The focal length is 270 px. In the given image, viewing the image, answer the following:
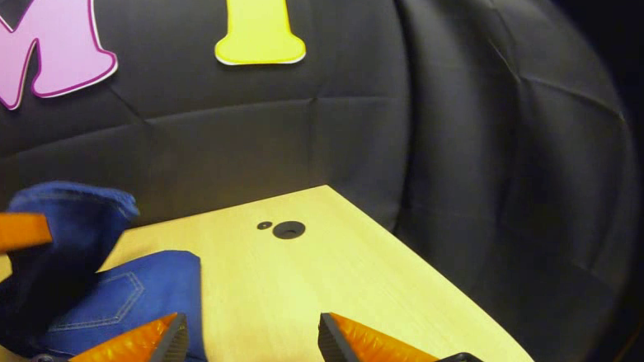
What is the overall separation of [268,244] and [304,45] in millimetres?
415

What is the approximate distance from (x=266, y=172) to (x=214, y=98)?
0.645 ft

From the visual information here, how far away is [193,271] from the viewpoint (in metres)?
0.302

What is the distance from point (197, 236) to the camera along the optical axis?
420mm

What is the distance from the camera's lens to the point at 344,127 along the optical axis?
56.3 centimetres

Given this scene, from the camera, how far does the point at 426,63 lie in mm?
538

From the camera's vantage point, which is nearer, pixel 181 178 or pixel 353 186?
pixel 181 178

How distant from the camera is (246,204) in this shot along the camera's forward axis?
53.0 centimetres

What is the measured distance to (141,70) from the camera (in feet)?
1.045

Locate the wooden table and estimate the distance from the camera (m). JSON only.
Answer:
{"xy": [292, 296], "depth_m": 0.288}

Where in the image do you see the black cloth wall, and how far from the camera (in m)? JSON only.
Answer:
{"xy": [292, 132], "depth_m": 0.509}

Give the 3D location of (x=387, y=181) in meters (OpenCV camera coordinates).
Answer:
(0.172, 0.000, 0.679)

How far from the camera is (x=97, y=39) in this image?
9.81 inches

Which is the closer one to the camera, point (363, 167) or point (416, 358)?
point (416, 358)

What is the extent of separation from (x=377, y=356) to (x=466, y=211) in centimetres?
55.7

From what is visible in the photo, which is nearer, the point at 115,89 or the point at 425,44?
the point at 115,89

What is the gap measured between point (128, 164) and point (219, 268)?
0.872ft

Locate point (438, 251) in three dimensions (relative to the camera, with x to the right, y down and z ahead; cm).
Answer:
(31.0, 18.8, 61.4)

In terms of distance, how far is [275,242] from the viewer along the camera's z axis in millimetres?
403
